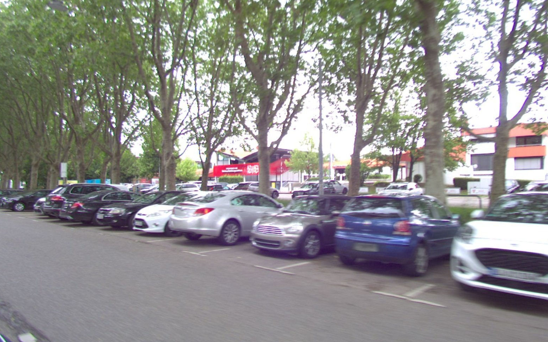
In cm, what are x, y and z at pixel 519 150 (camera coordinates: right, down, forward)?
(2911, -235, 4041)

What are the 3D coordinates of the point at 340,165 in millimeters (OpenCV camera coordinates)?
(13890, -1189, 73113)

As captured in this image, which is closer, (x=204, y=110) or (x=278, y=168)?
(x=204, y=110)

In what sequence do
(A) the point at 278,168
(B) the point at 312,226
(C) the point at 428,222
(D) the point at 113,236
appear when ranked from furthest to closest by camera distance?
(A) the point at 278,168 > (D) the point at 113,236 > (B) the point at 312,226 > (C) the point at 428,222

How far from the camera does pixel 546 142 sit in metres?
40.4

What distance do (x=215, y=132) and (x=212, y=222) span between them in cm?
2688

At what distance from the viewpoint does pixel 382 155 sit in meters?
41.8

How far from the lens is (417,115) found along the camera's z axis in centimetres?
3833

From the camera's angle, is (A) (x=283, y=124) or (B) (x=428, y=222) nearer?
(B) (x=428, y=222)

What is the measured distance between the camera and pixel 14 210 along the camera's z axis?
2403cm

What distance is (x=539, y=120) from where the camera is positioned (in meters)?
19.6

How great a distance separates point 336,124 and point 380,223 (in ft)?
82.1

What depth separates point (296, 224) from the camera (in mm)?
7621

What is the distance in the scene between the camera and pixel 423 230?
565 centimetres

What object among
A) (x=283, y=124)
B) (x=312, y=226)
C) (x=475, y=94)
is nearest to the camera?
(x=312, y=226)

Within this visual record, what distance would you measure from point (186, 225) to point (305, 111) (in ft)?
75.4

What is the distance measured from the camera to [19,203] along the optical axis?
22998 millimetres

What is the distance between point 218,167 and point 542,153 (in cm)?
4835

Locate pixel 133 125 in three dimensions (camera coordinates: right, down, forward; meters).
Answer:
(-20.29, -6.38, 52.02)

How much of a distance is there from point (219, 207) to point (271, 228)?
6.92 feet

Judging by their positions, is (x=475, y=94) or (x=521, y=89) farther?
(x=521, y=89)

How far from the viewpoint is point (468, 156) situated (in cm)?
4425

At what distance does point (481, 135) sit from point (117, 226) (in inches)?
622
